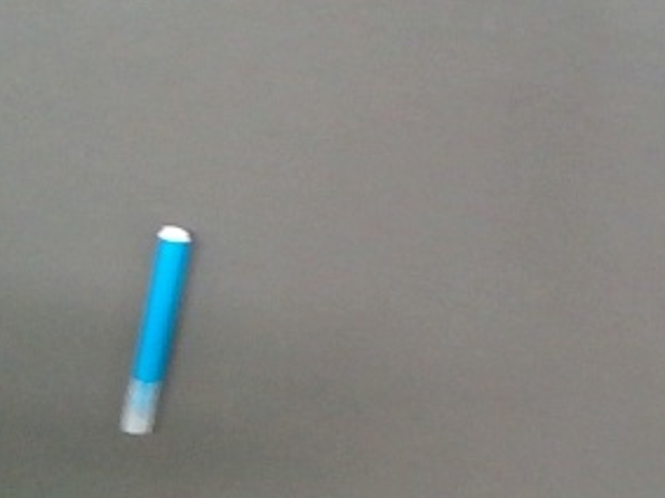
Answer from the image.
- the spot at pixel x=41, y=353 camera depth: 24 in.
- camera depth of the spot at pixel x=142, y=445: 23 in.
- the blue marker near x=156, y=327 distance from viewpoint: 23 in.
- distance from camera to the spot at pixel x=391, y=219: 21 in.
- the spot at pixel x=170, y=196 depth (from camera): 22 in.
